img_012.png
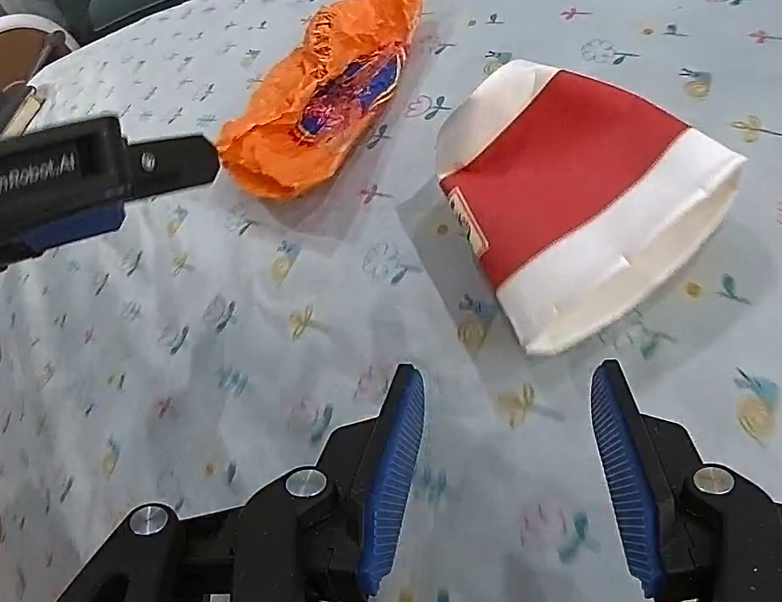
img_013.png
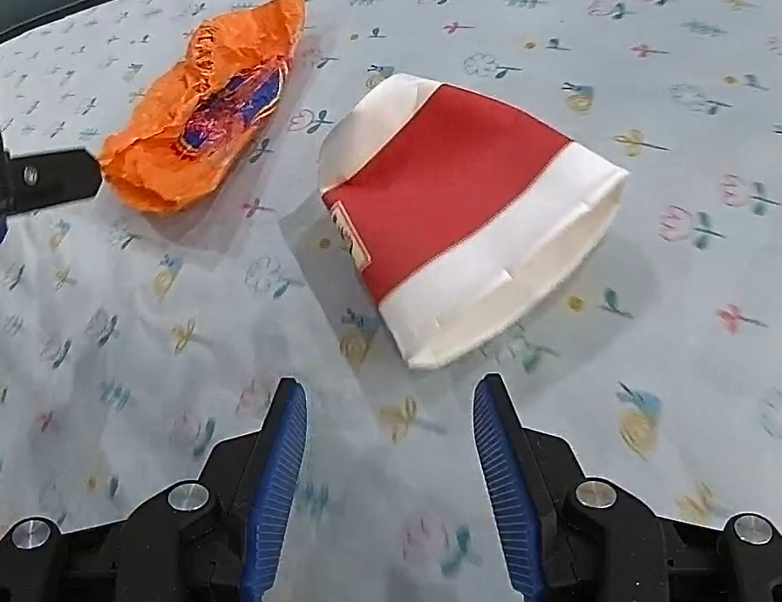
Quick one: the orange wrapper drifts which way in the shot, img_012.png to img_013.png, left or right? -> Left
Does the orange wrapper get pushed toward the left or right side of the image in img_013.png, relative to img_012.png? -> Left
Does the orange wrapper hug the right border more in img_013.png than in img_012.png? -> No
